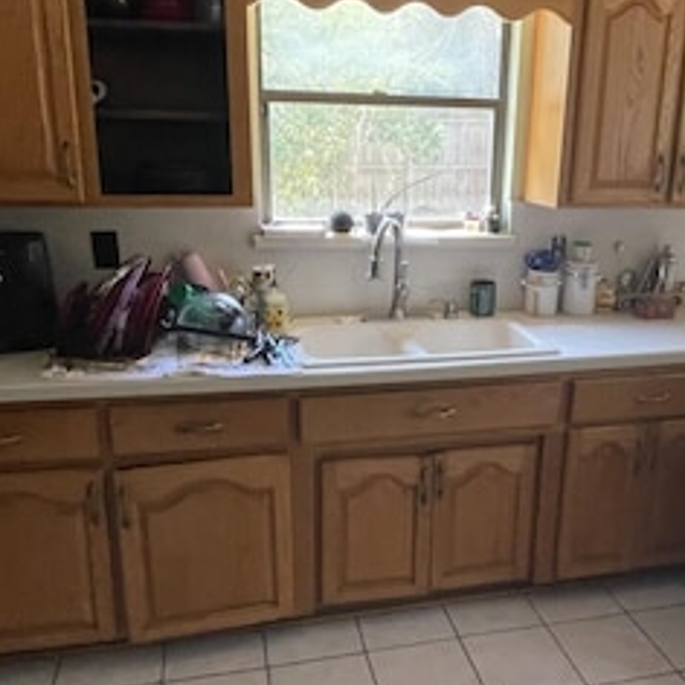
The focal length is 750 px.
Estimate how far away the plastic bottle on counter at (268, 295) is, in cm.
247.9
